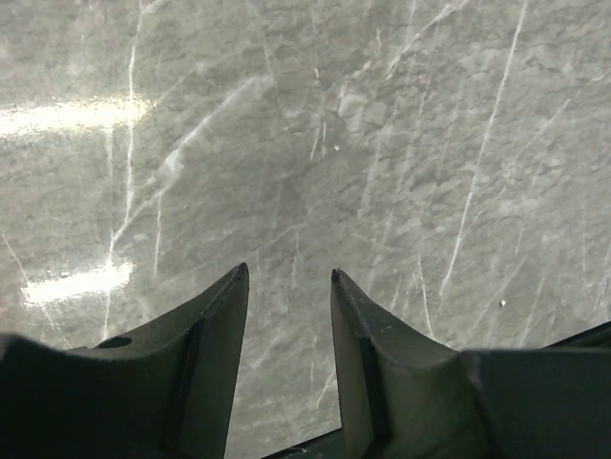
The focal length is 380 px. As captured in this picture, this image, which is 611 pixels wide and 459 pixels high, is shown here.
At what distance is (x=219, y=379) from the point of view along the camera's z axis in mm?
101

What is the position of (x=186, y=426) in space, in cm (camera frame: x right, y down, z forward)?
(-2.4, 3.9, 7.4)

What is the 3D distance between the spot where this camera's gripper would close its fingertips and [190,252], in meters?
0.143

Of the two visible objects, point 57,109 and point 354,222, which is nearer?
point 57,109

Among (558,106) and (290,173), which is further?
(558,106)

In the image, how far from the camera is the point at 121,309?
0.263m

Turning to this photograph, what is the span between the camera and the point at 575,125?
36.4 centimetres

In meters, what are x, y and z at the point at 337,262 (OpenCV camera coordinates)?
(0.028, 0.025, 0.310)

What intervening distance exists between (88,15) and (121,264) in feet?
0.511

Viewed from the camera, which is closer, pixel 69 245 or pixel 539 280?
pixel 69 245

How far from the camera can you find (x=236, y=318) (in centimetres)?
12.3

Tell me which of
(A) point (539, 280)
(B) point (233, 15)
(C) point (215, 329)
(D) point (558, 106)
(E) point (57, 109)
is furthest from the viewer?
(A) point (539, 280)

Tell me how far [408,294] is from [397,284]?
1.6cm

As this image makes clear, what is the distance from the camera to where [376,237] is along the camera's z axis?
1.041 feet

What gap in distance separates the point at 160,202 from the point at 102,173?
4.0 cm

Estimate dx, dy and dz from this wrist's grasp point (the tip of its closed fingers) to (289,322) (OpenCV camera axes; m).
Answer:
(-0.006, 0.057, 0.158)

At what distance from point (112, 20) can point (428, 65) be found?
230 mm

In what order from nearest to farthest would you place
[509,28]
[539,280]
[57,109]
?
[57,109], [509,28], [539,280]

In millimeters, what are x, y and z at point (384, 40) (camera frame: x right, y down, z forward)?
(61, -146, 284)

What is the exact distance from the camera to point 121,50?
0.230 meters

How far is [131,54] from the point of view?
233mm

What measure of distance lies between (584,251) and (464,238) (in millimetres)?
170

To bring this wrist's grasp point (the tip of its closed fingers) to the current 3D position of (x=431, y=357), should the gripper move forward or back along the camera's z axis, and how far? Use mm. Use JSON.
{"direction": "back", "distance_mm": 81}

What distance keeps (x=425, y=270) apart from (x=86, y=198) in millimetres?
277

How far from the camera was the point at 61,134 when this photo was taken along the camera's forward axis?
229 millimetres

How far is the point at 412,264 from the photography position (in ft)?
1.100

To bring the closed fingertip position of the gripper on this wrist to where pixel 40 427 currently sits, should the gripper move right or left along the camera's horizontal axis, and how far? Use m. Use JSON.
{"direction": "left", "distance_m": 0.022}
